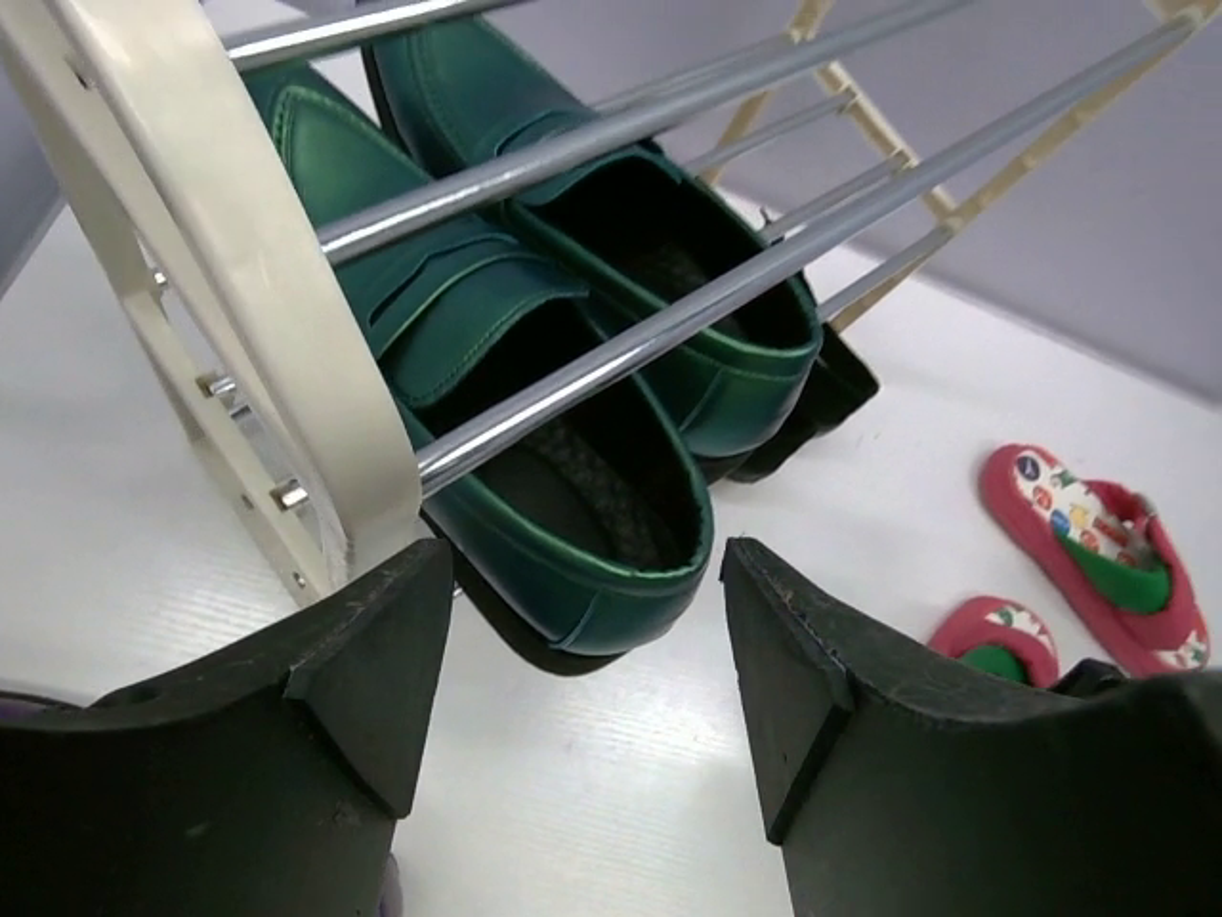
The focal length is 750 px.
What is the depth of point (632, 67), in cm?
59.7
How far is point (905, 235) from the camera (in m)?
0.711
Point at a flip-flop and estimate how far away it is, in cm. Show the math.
Location: (1096, 535)
Edges: (1062, 590), (1154, 512)
Span in pixels = √((1154 - 1062)² + (590 - 512)²) = 121 px
Actual span ≈ 9.9 cm
Distance from the camera = focal length × actual span / span in pixels = 750 × 9.9 / 121 = 61.4 cm
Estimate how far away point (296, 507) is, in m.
0.301
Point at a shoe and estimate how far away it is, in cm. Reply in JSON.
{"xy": [434, 295], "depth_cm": 25.9}
